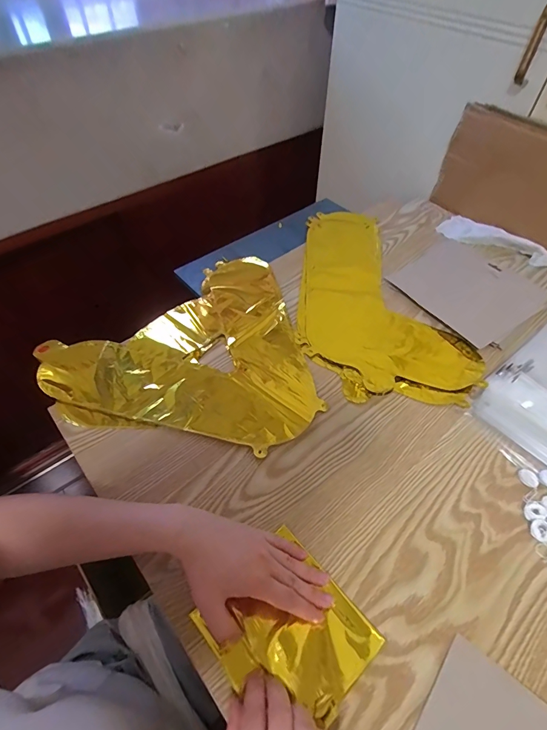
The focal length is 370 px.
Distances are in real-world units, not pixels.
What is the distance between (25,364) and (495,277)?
1.069m

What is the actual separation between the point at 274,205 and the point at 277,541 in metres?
0.959

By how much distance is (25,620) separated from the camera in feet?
3.729

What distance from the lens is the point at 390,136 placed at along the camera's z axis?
1135 mm

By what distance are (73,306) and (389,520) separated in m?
0.804

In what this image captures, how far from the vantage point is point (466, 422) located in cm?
48.1

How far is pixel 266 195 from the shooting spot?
1061mm

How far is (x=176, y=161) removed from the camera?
0.988 metres

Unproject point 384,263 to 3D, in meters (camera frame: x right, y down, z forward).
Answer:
(0.200, -0.183, 0.681)

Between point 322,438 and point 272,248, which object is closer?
point 322,438

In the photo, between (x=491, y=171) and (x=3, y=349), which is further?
(x=3, y=349)

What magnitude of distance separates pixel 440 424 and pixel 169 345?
394 mm

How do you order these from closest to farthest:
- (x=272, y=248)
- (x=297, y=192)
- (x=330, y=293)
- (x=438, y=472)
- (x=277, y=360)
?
(x=438, y=472), (x=277, y=360), (x=330, y=293), (x=272, y=248), (x=297, y=192)

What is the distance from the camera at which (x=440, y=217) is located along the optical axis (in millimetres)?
770

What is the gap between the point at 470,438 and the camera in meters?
0.469

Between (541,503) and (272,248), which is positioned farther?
(272,248)

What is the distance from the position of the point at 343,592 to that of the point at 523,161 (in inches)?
28.75

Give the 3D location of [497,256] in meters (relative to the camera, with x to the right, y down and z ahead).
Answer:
(0.411, -0.199, 0.699)

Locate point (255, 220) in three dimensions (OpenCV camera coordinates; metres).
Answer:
(-0.053, -0.420, 1.086)

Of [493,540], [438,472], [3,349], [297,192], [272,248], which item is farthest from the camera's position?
[297,192]

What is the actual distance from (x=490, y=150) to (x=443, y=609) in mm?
724

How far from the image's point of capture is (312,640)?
0.338 metres

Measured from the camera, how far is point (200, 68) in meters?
0.854
